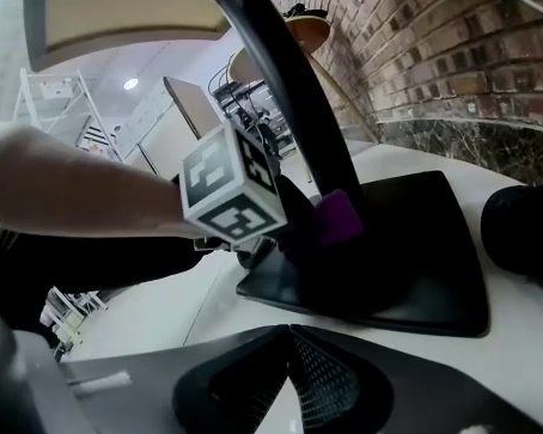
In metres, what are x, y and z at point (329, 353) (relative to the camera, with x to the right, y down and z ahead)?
(0.025, 0.061, 0.064)

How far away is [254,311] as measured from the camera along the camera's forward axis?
293mm

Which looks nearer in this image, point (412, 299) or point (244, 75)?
point (412, 299)

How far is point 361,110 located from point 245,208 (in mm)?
1218

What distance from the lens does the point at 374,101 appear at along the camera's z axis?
76.2 centimetres

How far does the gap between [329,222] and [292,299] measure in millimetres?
127

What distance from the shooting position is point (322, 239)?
0.828 ft

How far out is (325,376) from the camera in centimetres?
6.1

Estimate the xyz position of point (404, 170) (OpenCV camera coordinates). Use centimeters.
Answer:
(41.4, -16.0, 48.1)

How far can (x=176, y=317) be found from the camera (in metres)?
0.41

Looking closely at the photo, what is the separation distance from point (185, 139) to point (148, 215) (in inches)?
98.30

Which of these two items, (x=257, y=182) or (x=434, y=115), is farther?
(x=434, y=115)

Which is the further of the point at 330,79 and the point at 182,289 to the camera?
the point at 330,79

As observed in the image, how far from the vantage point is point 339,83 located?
111.5cm

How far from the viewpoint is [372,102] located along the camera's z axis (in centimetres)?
79.5

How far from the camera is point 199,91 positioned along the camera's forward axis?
2.59 m

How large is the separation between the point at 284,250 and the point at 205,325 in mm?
234

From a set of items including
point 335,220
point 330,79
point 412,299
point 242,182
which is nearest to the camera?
point 242,182

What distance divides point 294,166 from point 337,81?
0.77 meters

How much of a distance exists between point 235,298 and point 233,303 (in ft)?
0.04

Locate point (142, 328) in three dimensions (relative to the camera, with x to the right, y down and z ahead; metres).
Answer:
(-0.417, 0.332, 0.448)

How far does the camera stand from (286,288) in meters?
0.28

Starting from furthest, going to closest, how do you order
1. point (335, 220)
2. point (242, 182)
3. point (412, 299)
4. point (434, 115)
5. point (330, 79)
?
point (330, 79) > point (434, 115) > point (335, 220) > point (412, 299) > point (242, 182)
